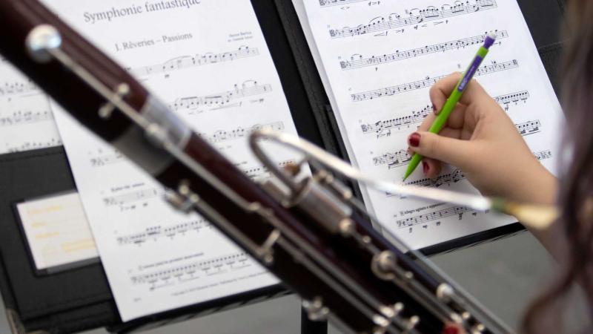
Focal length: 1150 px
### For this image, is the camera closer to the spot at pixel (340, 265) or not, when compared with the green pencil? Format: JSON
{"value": true}

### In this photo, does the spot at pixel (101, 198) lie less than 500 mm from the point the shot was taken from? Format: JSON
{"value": false}

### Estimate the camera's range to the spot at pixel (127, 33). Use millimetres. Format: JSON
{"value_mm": 949}

